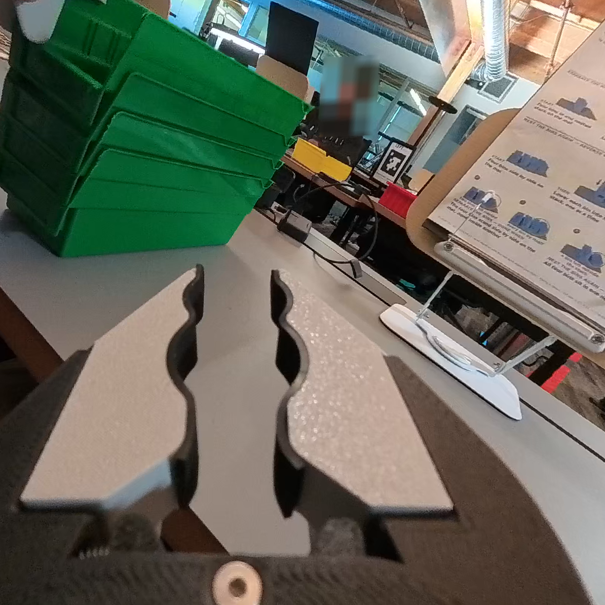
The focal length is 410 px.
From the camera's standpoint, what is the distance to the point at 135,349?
3.50 inches

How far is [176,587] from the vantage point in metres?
0.05

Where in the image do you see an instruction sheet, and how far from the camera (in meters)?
(595, 199), 0.568 meters

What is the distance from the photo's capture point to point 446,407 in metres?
0.09

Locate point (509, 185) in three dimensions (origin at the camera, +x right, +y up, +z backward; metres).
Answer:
(0.258, 0.153, -0.585)

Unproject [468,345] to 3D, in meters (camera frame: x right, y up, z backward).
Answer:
(0.287, -0.076, -0.801)

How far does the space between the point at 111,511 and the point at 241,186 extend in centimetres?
44.5

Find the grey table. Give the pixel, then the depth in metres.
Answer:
(121, 294), 0.316 metres

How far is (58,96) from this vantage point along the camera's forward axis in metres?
0.26

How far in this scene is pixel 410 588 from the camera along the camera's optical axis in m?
0.05

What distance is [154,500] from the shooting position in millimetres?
65

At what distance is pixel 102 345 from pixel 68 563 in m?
0.05

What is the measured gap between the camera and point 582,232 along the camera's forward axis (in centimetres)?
55.9

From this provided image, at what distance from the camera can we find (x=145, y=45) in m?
0.24
